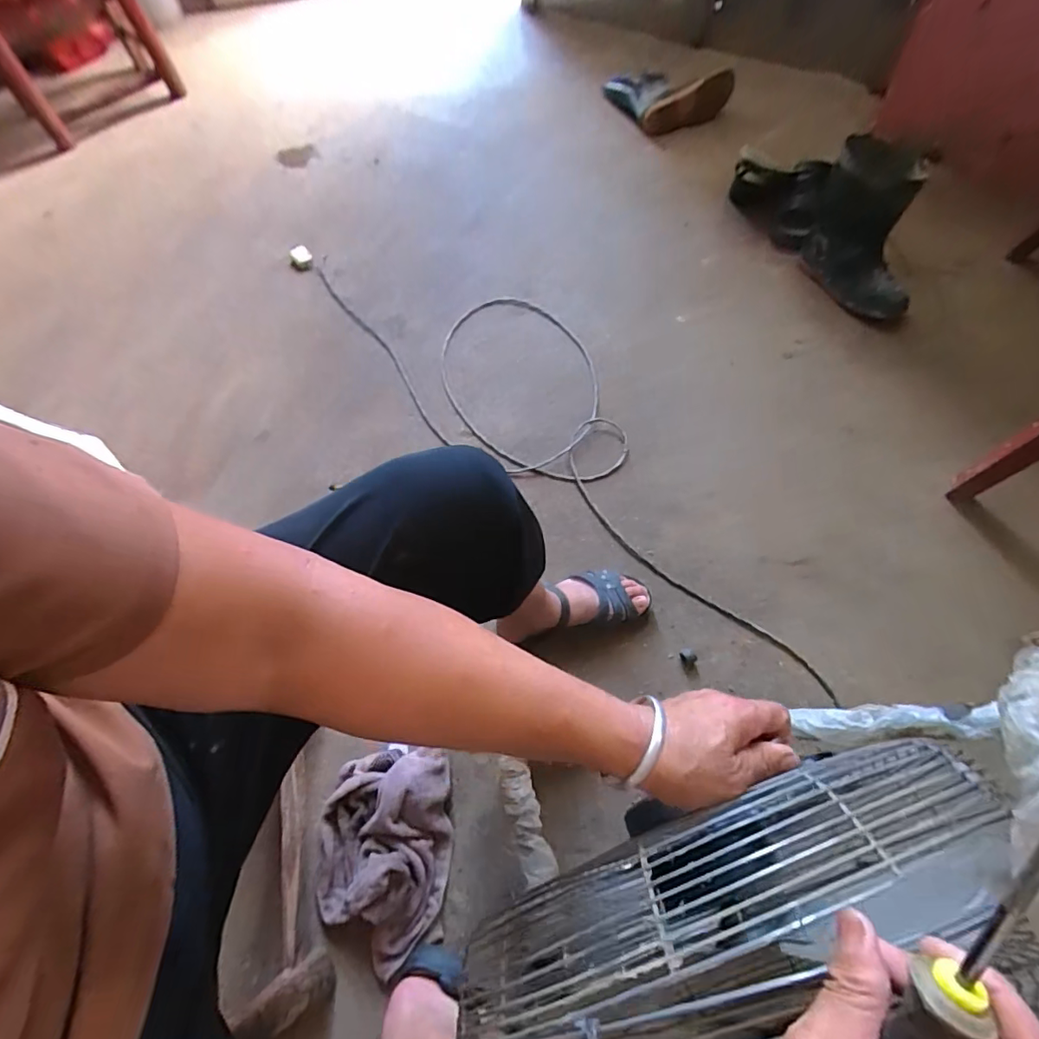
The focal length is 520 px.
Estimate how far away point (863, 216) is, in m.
0.966
